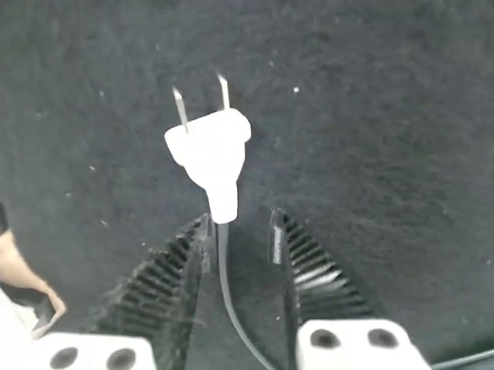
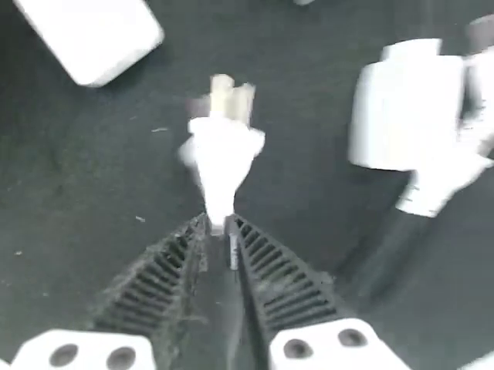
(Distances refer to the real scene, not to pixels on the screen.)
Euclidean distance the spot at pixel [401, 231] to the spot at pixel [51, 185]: 19 centimetres
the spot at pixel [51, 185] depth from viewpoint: 16 centimetres
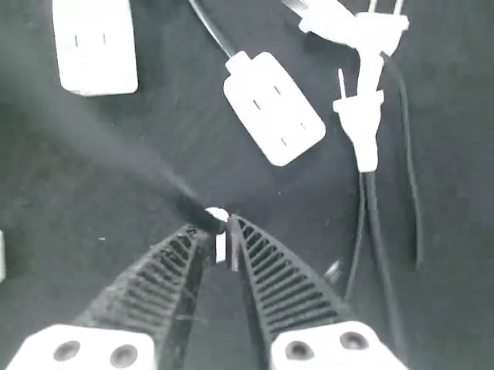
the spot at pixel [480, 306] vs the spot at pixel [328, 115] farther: the spot at pixel [480, 306]
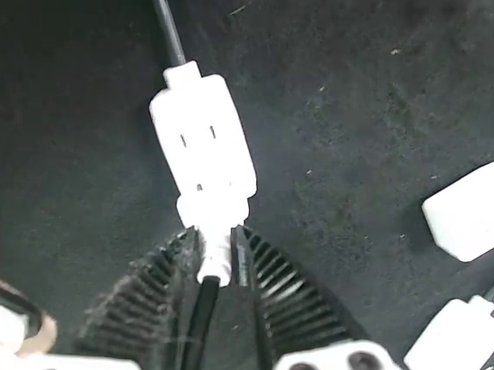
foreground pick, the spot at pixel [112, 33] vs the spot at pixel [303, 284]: the spot at pixel [303, 284]
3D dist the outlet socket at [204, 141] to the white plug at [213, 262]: 4 centimetres
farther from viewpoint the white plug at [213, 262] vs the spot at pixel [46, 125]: the spot at pixel [46, 125]
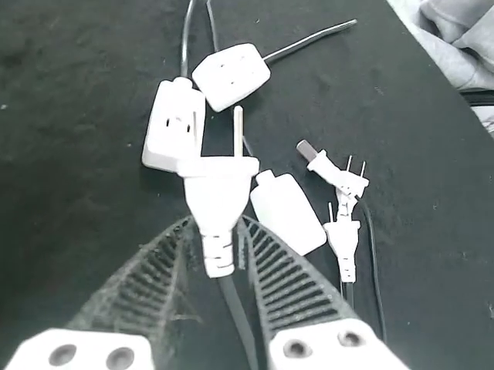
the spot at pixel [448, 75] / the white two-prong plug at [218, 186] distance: 47 centimetres
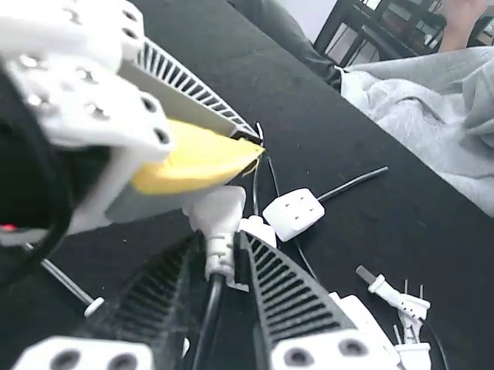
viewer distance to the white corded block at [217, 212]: 13 centimetres
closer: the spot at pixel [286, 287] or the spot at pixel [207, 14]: the spot at pixel [286, 287]
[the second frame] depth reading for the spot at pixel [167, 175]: 17 centimetres
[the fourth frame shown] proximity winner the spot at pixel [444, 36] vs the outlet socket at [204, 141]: the outlet socket at [204, 141]
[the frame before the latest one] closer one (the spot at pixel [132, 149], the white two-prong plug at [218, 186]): the white two-prong plug at [218, 186]
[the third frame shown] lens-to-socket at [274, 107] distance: 16 centimetres
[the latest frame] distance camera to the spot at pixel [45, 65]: 7 centimetres
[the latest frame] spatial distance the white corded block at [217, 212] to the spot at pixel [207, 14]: 39 centimetres
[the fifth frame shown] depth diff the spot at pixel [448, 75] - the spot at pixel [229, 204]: 35 centimetres
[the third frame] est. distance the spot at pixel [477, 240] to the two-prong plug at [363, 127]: 10 centimetres
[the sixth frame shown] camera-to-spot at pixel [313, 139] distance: 37 centimetres
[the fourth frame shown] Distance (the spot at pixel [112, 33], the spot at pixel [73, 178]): 6 centimetres
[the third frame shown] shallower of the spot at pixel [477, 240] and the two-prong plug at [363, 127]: the two-prong plug at [363, 127]
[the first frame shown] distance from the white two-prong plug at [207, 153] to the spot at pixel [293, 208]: 4 centimetres
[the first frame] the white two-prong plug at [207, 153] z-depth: 10 centimetres
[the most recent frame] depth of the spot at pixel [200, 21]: 43 centimetres
